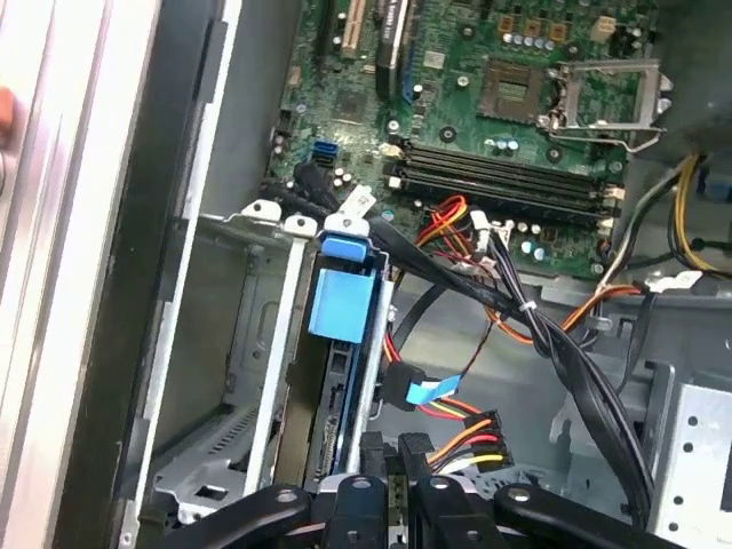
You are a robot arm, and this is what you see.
pixel of the red-and-yellow power lead	(463,437)
measured depth of pixel (488,300)	267 mm
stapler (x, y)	No stapler in this image
